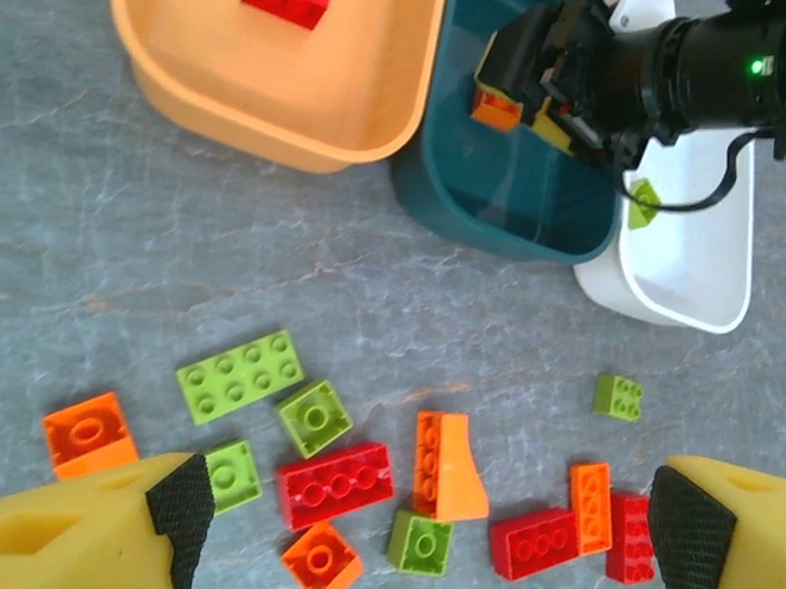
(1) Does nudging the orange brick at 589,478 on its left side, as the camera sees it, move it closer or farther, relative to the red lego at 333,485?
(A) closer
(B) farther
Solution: B
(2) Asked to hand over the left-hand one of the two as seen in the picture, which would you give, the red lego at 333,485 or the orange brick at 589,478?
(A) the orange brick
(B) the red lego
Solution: B
